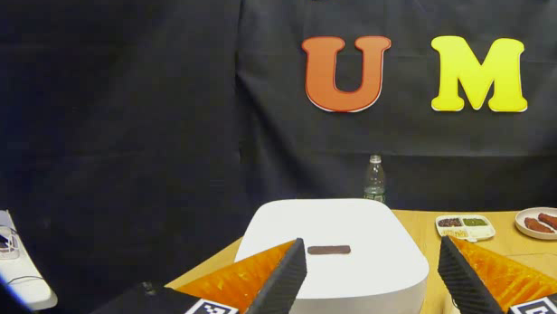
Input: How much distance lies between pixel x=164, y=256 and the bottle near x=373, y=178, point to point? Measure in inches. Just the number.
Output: 30.5
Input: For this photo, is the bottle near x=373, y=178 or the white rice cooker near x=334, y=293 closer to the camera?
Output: white rice cooker
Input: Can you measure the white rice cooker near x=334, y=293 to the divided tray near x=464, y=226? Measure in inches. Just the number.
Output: 22.5
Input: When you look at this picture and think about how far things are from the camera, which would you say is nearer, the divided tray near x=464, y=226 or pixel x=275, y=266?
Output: pixel x=275, y=266
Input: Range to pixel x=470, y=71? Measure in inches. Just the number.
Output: 29.2
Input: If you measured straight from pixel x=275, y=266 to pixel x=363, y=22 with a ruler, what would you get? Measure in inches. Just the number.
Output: 38.5
